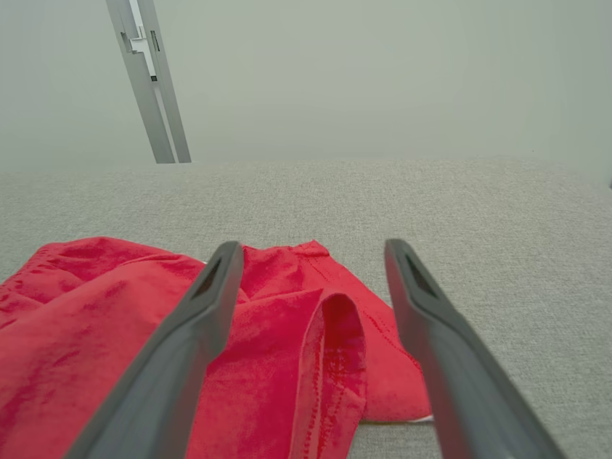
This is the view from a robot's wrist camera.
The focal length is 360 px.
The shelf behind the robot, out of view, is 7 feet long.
(1) Depth reading at point (55, 207) in mm? Reply in plain English.
Solution: About 368mm from the camera.
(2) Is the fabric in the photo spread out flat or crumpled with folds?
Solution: crumpled with folds
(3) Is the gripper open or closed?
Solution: The gripper is open.
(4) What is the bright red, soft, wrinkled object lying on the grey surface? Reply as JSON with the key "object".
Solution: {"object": "cloth"}
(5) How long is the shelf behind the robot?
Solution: 7 feet
(6) Report the depth value at the red cloth near (75, 325). In mm, please. Reply in plain English.
Solution: It's roughly 160mm from the lens.
(7) Estimate the real-world distance between the red cloth near (75, 325) and point (596, 191). In mm, please. Reply in plain English.
Solution: I get 476mm.
